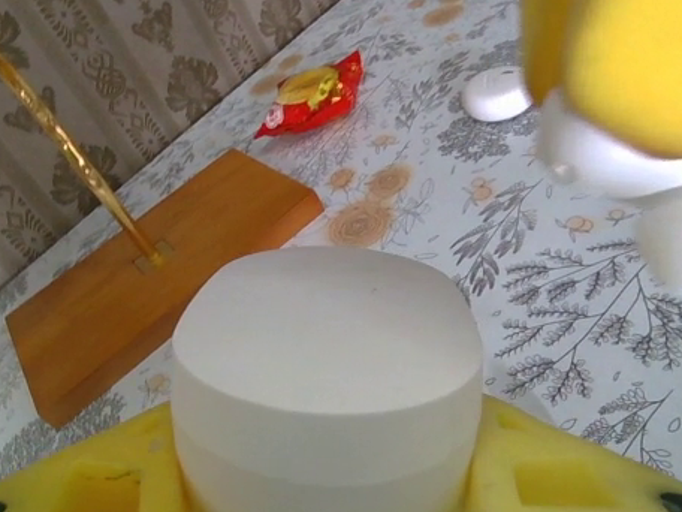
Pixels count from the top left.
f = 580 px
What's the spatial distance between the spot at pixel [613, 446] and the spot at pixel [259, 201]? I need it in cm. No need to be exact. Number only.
26

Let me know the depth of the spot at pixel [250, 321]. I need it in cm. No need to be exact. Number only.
7

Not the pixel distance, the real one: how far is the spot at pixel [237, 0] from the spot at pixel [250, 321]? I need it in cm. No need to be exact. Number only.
60

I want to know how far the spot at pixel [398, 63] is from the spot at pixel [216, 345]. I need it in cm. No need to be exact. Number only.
48

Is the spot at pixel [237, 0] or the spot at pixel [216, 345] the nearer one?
spot at pixel [216, 345]

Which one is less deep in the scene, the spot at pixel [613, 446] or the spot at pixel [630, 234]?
spot at pixel [613, 446]

